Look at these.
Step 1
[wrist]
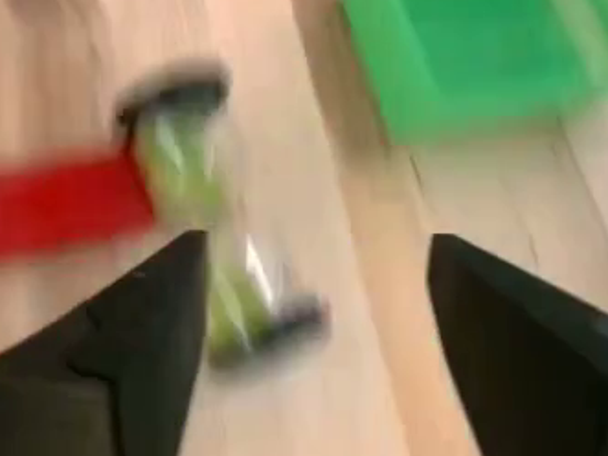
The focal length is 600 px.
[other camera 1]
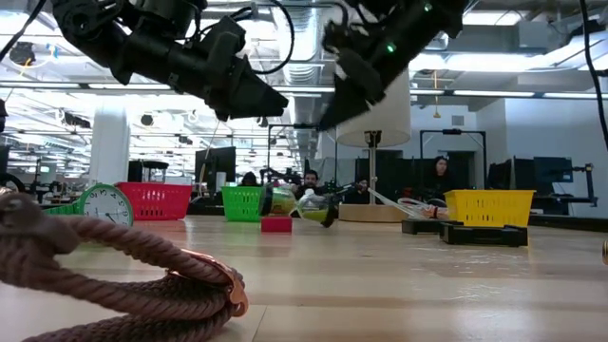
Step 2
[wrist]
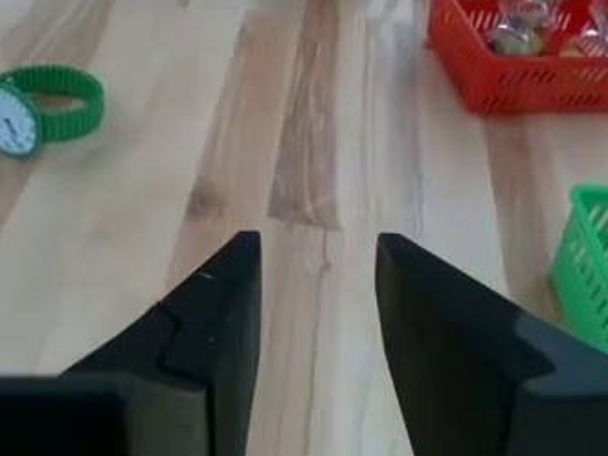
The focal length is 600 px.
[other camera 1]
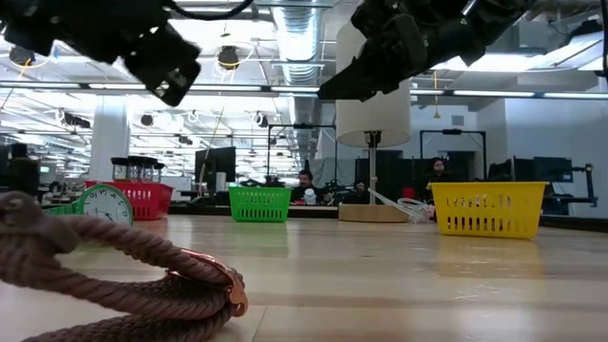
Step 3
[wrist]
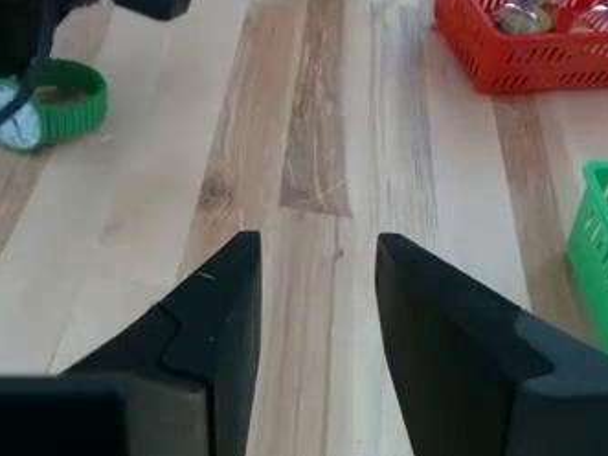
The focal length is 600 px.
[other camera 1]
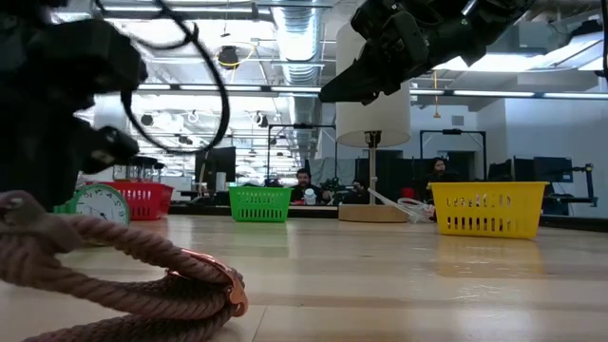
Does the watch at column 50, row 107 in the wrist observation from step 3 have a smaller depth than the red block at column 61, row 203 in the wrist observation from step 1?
no
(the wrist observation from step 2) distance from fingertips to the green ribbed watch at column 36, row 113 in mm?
254 mm
